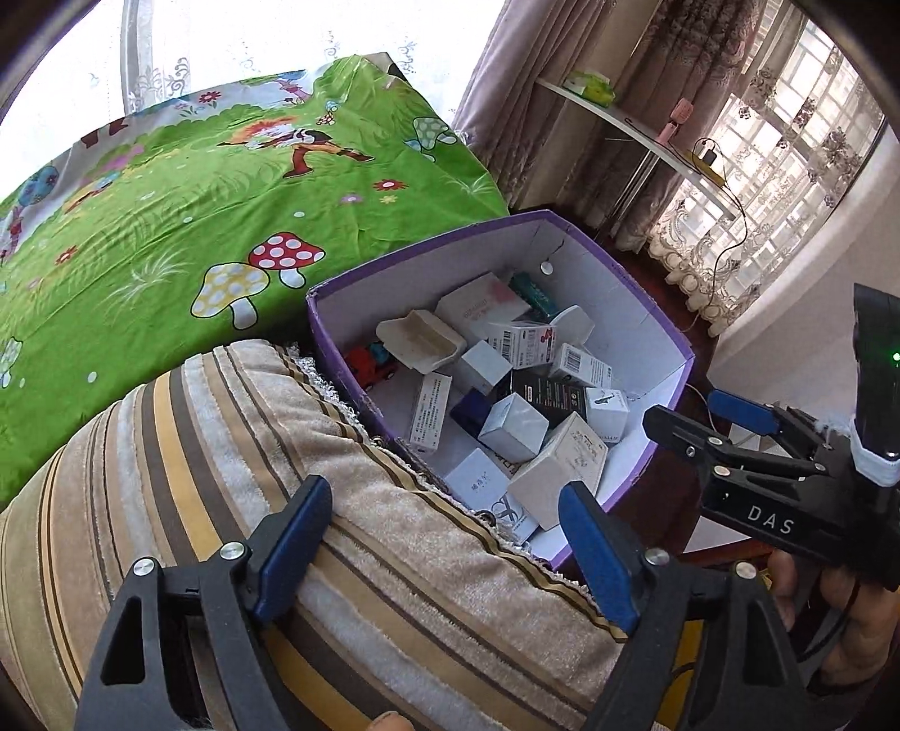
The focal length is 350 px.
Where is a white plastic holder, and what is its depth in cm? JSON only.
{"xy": [422, 337], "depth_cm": 32.9}
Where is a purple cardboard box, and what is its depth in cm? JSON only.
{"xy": [427, 250], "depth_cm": 27.7}
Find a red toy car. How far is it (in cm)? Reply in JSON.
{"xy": [370, 366], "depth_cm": 30.0}
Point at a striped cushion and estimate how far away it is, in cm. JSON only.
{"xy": [224, 450], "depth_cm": 10.1}
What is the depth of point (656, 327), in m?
0.33
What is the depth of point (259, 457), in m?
0.10
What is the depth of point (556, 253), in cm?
38.4
